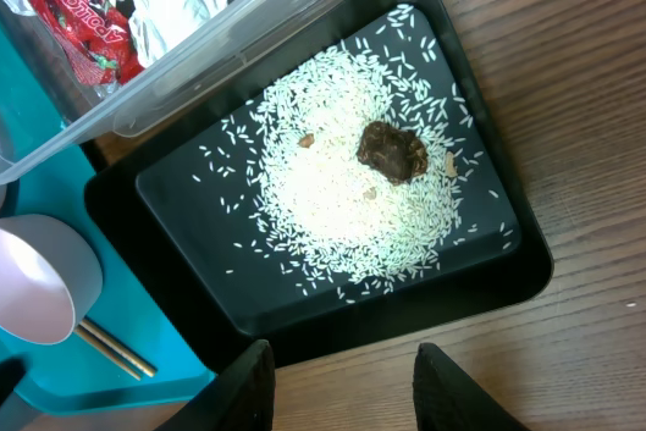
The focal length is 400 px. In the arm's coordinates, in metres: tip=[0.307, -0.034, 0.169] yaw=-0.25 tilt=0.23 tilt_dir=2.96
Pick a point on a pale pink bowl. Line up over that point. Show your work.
Pale pink bowl: pixel (26, 263)
Where the gripper would land: (404, 167)
Error right in the picture ≈ -0.317 m
Error up in the picture ≈ -0.111 m
Picture right, in the arm's axes = (cos(yaw), sin(yaw)) = (cos(-0.25), sin(-0.25)) = (0.969, -0.247)
Picture up, in the arm's axes = (-sin(yaw), cos(yaw)) = (0.247, 0.969)
Move = error right × picture right + error up × picture up = -0.317 × (0.969, -0.247) + (-0.111) × (0.247, 0.969) = (-0.335, -0.029) m
New position = tip + move = (0.307, -0.034) + (-0.335, -0.029) = (-0.028, -0.063) m
Length of the move = √((-0.335)² + (-0.029)²) = 0.336 m
Already lined up (within 0.02 m)? 0.336 ≥ 0.02, so no
